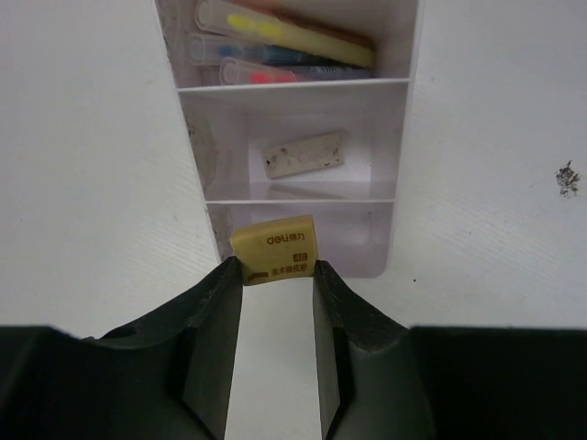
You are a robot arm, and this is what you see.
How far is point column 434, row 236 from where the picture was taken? about 25.6 centimetres
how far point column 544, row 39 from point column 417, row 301 about 19.0 centimetres
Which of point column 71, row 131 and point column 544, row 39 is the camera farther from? point column 71, row 131
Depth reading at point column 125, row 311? about 29.9 centimetres
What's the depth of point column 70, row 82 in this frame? about 26.5 centimetres
